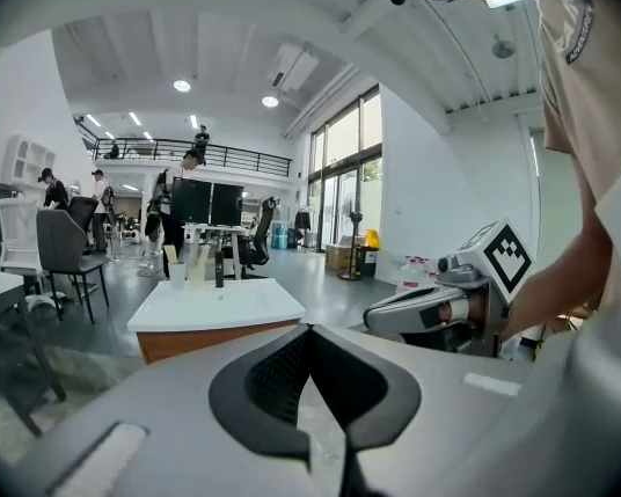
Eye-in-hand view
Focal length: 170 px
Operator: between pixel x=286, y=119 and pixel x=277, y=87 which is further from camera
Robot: pixel x=286, y=119
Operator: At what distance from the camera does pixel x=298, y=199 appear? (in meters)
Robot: 6.14 meters
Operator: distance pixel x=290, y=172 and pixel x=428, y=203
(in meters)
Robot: 5.68 meters
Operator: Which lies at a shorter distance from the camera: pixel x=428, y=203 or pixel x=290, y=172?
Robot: pixel x=428, y=203
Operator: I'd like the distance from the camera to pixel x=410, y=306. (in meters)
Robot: 0.16 meters
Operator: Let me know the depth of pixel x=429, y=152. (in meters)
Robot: 2.19 meters
